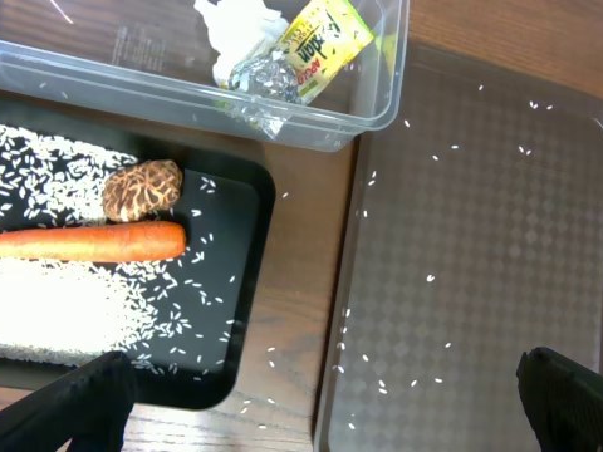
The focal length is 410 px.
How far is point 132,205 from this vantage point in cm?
31.2

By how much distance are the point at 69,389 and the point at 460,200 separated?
36.7cm

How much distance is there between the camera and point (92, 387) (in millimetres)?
82

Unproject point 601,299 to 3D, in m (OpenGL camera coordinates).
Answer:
(0.305, -0.075, -0.393)

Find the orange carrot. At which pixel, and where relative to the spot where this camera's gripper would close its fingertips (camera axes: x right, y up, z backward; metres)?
(88, 241), offset (-0.159, 0.023, -0.211)

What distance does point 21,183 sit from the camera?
32.3cm

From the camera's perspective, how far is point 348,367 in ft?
1.138

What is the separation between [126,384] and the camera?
9.5 cm

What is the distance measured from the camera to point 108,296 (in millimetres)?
323

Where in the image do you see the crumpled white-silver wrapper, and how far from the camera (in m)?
(243, 57), 0.329 m

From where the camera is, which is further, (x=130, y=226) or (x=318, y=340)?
(x=318, y=340)

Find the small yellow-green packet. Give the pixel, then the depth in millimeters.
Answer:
(325,35), 333 millimeters

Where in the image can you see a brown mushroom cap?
(140,188)

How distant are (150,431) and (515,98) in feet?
1.483

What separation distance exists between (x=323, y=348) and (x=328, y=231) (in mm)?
100

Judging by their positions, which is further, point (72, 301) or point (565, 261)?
point (565, 261)

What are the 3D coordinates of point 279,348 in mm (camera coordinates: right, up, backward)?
(-18, -102, -341)

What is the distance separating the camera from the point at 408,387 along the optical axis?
353mm

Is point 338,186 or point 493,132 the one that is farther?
point 493,132

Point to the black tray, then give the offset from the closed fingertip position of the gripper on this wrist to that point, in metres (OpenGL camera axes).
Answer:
(243, 271), offset (-0.053, -0.004, -0.246)

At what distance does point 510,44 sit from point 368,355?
35.3 centimetres

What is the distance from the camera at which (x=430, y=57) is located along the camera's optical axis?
1.291 feet
